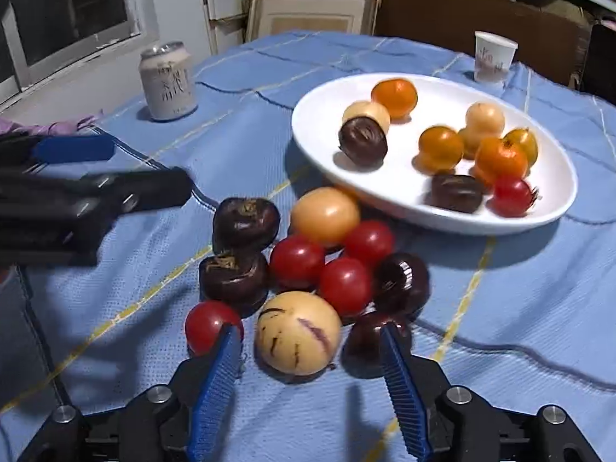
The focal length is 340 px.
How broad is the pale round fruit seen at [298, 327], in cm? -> 4
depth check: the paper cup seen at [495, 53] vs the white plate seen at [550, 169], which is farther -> paper cup
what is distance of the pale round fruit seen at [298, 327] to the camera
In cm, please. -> 14
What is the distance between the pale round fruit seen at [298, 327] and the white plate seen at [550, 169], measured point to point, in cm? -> 27
